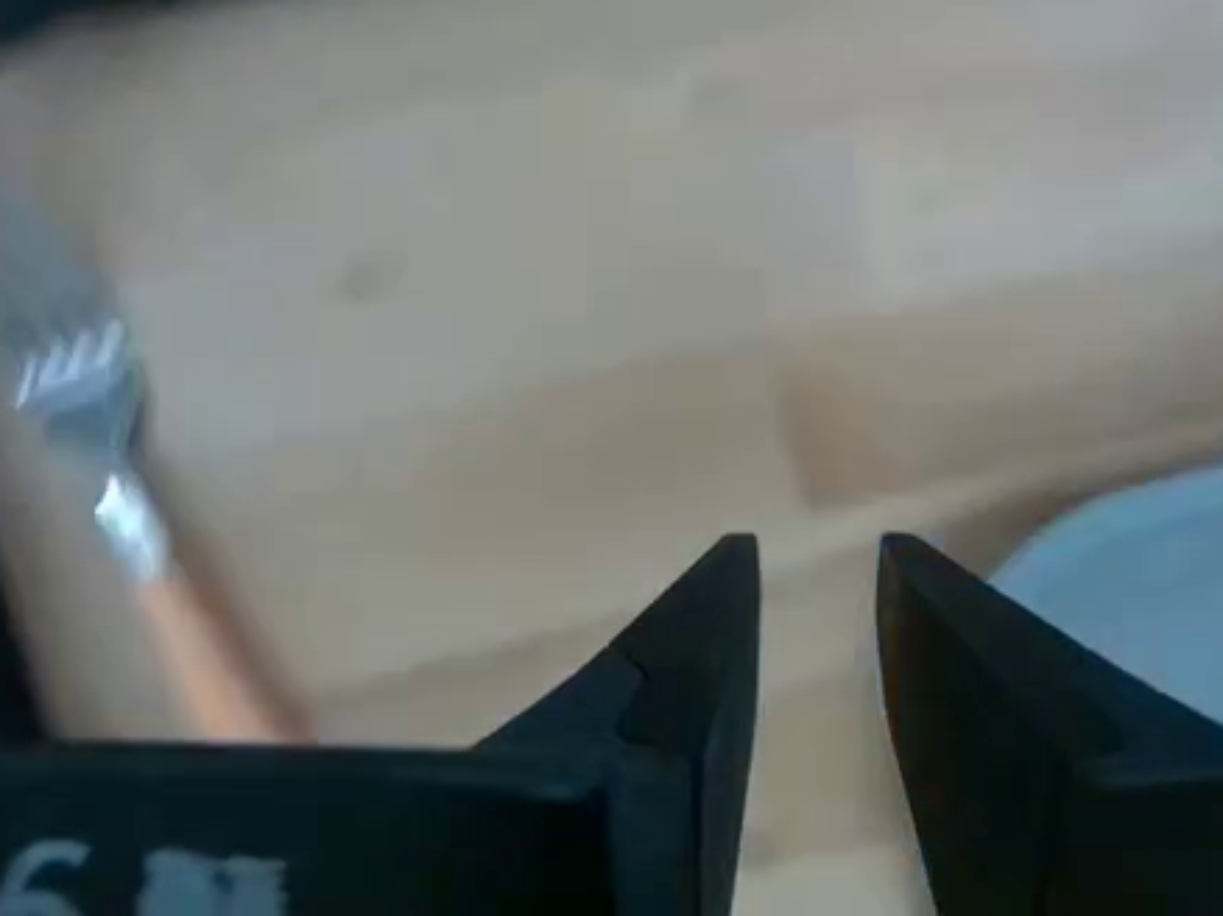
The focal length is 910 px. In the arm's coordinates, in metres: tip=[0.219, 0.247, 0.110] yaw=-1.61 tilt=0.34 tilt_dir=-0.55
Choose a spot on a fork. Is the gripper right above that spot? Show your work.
Fork: pixel (29, 286)
Going straight down, the gripper lands at: (693, 473)
Error right in the picture ≈ -0.149 m
Error up in the picture ≈ 0.045 m
Picture right, in the arm's axes = (cos(yaw), sin(yaw)) = (cos(-1.61), sin(-1.61)) = (-0.039, -0.999)
Picture up, in the arm's axes = (-sin(yaw), cos(yaw)) = (0.999, -0.039)
Move = error right × picture right + error up × picture up = -0.149 × (-0.039, -0.999) + 0.045 × (0.999, -0.039) = (0.051, 0.147) m
Goal = tip + move = (0.219, 0.247) + (0.051, 0.147) = (0.270, 0.394) m
Length of the move = √(0.051² + 0.147²) = 0.156 m
Lined up (within 0.02 m)? 0.156 ≥ 0.02, so no
